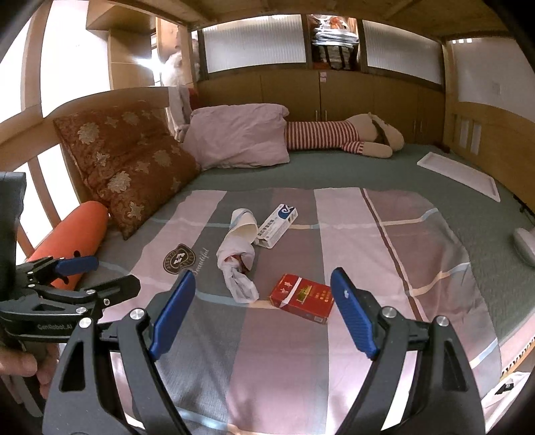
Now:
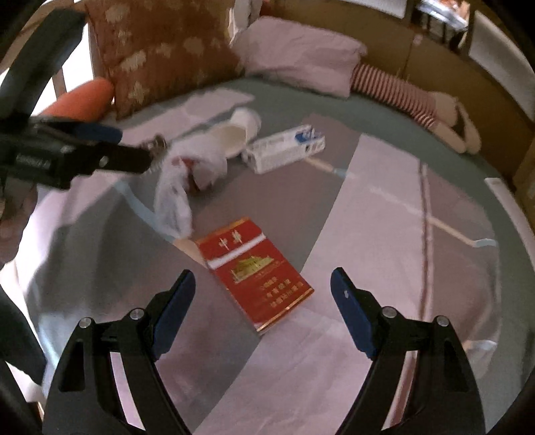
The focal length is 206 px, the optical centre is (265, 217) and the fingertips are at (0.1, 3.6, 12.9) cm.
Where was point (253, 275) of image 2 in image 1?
[307, 296]
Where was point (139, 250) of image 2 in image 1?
[230, 319]
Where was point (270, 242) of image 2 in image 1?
[304, 279]
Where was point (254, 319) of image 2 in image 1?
[323, 314]
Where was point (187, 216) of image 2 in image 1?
[253, 287]
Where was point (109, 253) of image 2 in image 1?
[209, 331]
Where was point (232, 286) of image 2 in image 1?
[301, 306]
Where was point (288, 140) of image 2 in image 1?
[276, 219]
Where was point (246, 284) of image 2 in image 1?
[307, 301]
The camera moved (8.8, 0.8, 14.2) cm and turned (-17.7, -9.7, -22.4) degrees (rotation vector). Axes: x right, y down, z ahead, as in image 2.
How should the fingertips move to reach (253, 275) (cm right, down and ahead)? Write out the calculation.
Same point in image 1: (307, 296)
Lens distortion: small
With the camera's turn undone = (307, 296) rotated by (17.7, 9.7, 22.4) degrees = (319, 248)
Shift in x = 319 - 253 = 66 px
Pixels from centre = 319 - 265 = 54 px
Depth = (focal length · move right - pixels from centre · move ahead) / shift = (206 · 8.8 - 54 · 14.2) / 66 = (1812.8 - 766.8) / 66 = 1046 / 66 = 15.8 cm
Right of the camera = (x - centre x) · depth / focal length = (253 - 265) · 15.8 / 206 = -0.9 cm
Down from the camera = (y - centre y) · depth / focal length = (275 - 217) · 15.8 / 206 = 4.4 cm
Offset = (right, down, depth) - fingertips = (-0.9, 4.4, 15.8) - (0.1, 3.6, 12.9) = (-1.0, 0.8, 2.9) cm
Would the fingertips close on that exact spot? no
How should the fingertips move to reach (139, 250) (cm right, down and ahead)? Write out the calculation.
Same point in image 1: (230, 319)
Lens distortion: too large to triangulate
Depth by eye ≈ 17.8 cm
Right of the camera ≈ -12.7 cm
Down from the camera ≈ 3.3 cm
Offset = (right, down, depth) - fingertips = (-12.7, 3.3, 17.8) - (0.1, 3.6, 12.9) = (-12.8, -0.3, 4.9) cm
Would the fingertips close on that exact spot? no
